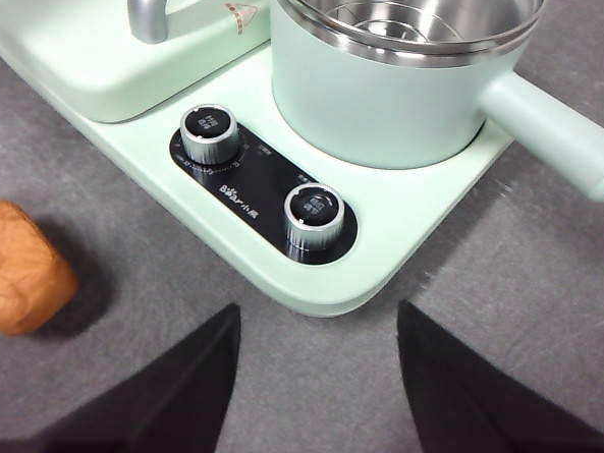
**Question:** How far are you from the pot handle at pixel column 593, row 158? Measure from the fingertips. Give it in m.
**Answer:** I'd put it at 0.175 meters.

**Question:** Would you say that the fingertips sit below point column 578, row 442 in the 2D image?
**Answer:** No.

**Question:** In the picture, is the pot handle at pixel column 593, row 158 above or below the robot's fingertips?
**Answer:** In the picture, the pot handle at pixel column 593, row 158 is above the robot's fingertips.

